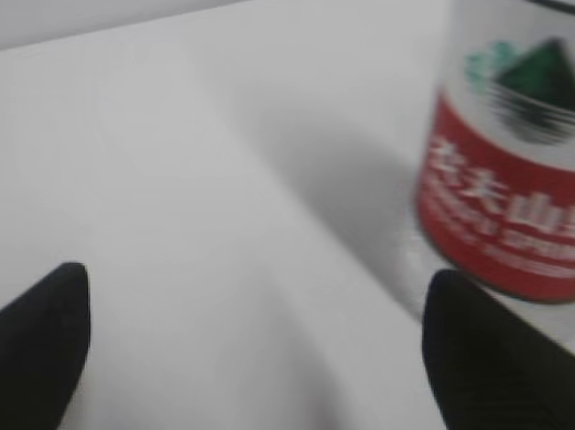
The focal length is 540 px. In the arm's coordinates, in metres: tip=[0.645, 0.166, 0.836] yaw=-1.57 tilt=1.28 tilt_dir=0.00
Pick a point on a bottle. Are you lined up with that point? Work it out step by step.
Bottle: at (528, 155)
Going straight down, the gripper lands at: (263, 425)
Gap right in the picture ~ 0.064 m
Gap up in the picture ~ 0.026 m
Picture right, in the arm's axes = (cos(yaw), sin(yaw)) = (cos(-1.57), sin(-1.57)) = (0.001, -1.000)
Picture up, in the arm's axes = (-sin(yaw), cos(yaw)) = (1.000, 0.001)
Move = gap right * picture right + gap up * picture up = 0.064 * (0.001, -1.000) + 0.026 * (1.000, 0.001) = (0.026, -0.064) m
New position = tip + move = (0.645, 0.166) + (0.026, -0.064) = (0.671, 0.102) m
Length of the move = sqrt(0.026**2 + (-0.064)**2) = 0.069 m
Lined up (within 0.02 m)? 0.069 >= 0.02, so no
